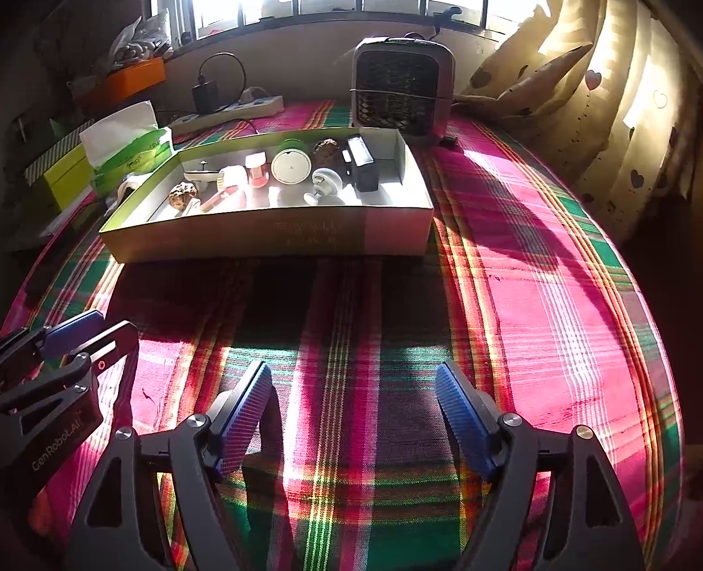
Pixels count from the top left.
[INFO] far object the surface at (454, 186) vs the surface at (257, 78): The surface at (257, 78).
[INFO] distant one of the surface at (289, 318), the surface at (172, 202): The surface at (172, 202).
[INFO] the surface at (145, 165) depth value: 268 millimetres.
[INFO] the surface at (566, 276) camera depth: 158 millimetres.
